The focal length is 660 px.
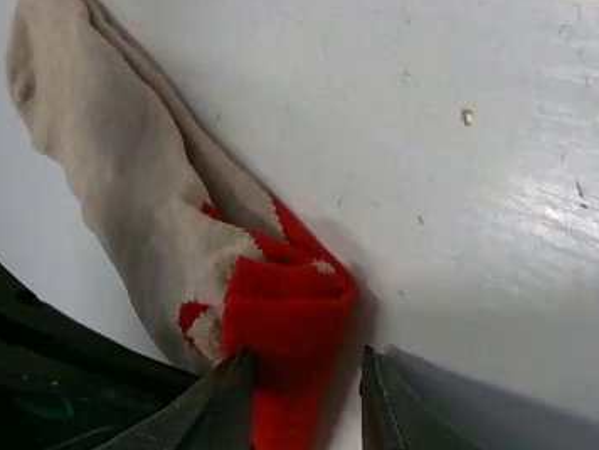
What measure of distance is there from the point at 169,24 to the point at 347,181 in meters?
0.088

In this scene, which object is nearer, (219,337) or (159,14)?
(219,337)

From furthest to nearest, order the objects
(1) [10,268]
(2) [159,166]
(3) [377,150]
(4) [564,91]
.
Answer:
(1) [10,268], (2) [159,166], (3) [377,150], (4) [564,91]

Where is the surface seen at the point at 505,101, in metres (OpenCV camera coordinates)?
(0.034, -0.020, 0.109)

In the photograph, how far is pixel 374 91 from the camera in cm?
13.4

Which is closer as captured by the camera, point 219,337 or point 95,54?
point 219,337

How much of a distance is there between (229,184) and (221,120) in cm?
1.8

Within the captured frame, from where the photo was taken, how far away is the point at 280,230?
0.544 feet

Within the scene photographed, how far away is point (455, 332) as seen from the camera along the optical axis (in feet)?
0.413

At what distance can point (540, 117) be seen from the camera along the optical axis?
0.341 ft

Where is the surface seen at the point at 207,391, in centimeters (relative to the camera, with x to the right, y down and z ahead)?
(-1.6, 2.9, 11.5)

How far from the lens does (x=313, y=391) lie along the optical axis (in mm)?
157

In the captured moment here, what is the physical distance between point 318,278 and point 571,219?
6.3cm

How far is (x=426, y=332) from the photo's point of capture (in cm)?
13.2

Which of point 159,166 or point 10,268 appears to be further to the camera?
point 10,268

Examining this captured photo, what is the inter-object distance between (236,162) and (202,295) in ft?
0.125

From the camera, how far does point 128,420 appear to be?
0.173m

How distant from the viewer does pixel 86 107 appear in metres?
0.219

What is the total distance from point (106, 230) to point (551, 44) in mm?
156

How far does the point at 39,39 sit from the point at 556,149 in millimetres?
212

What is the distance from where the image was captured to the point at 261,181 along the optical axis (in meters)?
0.174

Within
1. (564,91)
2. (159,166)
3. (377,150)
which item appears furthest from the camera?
(159,166)

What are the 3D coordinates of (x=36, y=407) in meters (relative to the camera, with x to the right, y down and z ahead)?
(-0.070, 0.048, 0.175)
